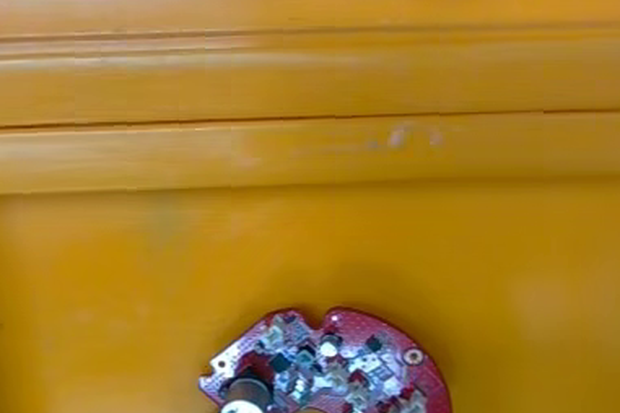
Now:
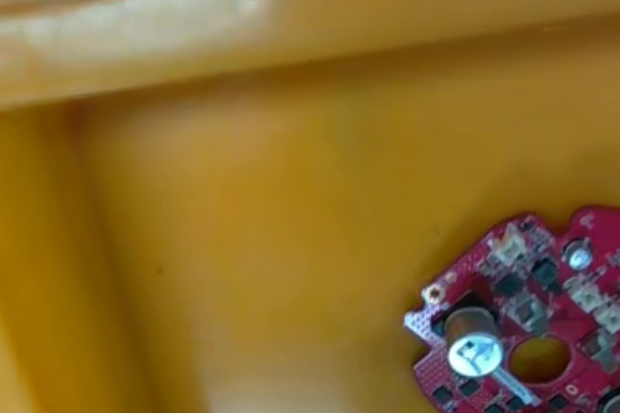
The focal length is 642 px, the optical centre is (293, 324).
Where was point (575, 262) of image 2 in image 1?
[329, 351]
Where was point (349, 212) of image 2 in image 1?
[156, 290]
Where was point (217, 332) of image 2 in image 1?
[45, 376]
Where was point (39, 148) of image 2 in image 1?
out of view
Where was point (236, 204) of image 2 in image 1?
[65, 274]
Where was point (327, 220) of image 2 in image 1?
[139, 295]
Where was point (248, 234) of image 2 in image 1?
[73, 299]
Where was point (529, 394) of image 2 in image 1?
out of view
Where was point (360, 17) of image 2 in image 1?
[96, 168]
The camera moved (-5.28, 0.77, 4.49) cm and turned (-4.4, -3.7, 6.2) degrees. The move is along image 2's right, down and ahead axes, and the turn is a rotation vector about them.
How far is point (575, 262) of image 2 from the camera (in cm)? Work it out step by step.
Same point in image 1: (329, 351)
Lens distortion: small
Corrected for the turn = (329, 351) rotated by (4.4, 3.7, -6.2) degrees = (371, 295)
Parallax in x = 371 - 575 = -204 px
Pixels from centre = 371 - 293 = 78 px
Depth = (focal length * move right - pixels from centre * move ahead) / parallax = (642 * (-5.28) - 78 * 4.49) / (-204) = (-3389.76 - 350.22) / (-204) = -3739.98 / (-204) = 18.3 cm
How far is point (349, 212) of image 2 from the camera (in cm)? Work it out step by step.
Same point in image 1: (156, 290)
Lens distortion: small
Corrected for the turn = (156, 290) rotated by (4.4, 3.7, -6.2) degrees = (193, 254)
Parallax in x = 193 - 349 = -156 px
Pixels from centre = 193 - 293 = -100 px
Depth = (focal length * move right - pixels from centre * move ahead) / parallax = (642 * (-5.28) - (-100) * 4.49) / (-156) = (-3389.76 - (-449)) / (-156) = -2940.76 / (-156) = 18.9 cm
